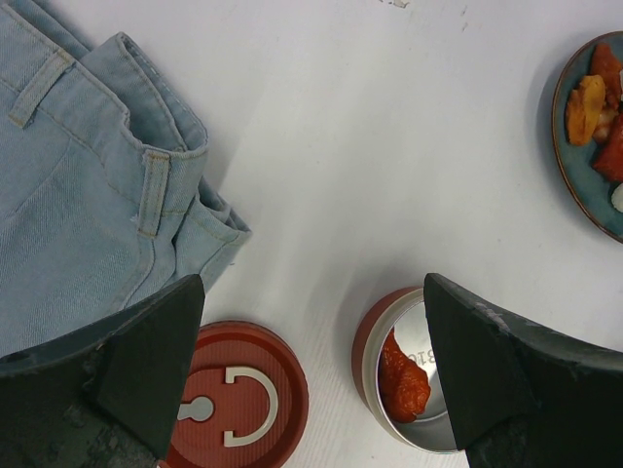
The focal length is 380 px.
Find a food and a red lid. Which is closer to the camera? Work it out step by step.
Food: pixel (585, 104), depth ≈ 33.7 cm
Red lid: pixel (245, 400), depth ≈ 26.6 cm
Depths: 26.6 < 33.7
Closer: red lid
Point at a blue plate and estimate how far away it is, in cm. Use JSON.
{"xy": [591, 190], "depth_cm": 34.8}
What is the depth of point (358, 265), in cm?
31.0
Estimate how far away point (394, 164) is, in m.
0.325
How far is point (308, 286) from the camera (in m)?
0.300
